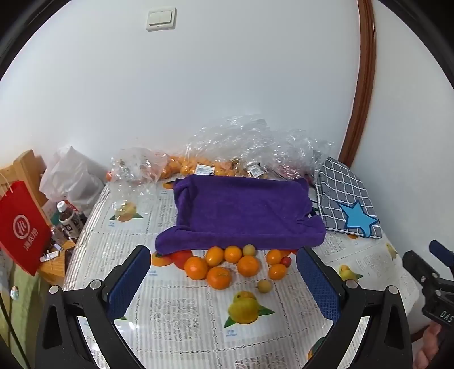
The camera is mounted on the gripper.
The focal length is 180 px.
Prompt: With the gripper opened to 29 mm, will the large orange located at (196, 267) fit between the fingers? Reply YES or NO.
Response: NO.

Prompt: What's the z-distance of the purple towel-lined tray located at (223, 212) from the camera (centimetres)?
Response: Approx. 42.0 cm.

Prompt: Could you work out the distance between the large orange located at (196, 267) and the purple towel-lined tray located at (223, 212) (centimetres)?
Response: Approx. 17.6 cm.

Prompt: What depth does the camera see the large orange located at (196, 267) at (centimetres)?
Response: Approx. 26.8 cm.

